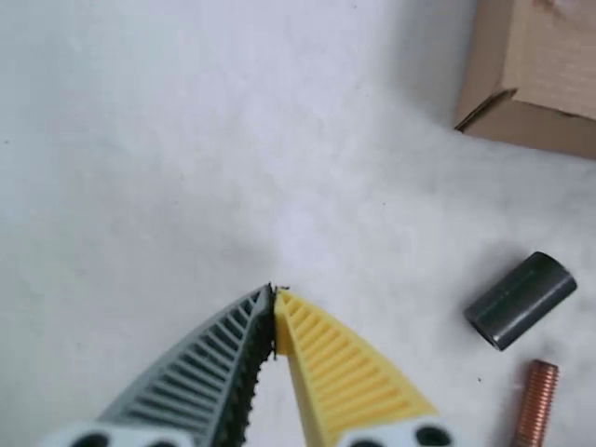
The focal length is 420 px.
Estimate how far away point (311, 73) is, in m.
0.165
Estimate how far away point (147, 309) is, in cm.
16.2
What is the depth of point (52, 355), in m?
0.163
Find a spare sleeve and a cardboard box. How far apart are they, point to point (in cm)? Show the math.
Spare sleeve: pixel (520, 300), depth ≈ 14.0 cm
Cardboard box: pixel (521, 102), depth ≈ 11.7 cm
Offset in the image plane ≈ 6.0 cm
Depth offset = 14.0 − 11.7 = 2.3 cm
Straight-line distance = √(offset in the image plane² + depth offset²) = √(6.0² + 2.3²) = 6.4 cm
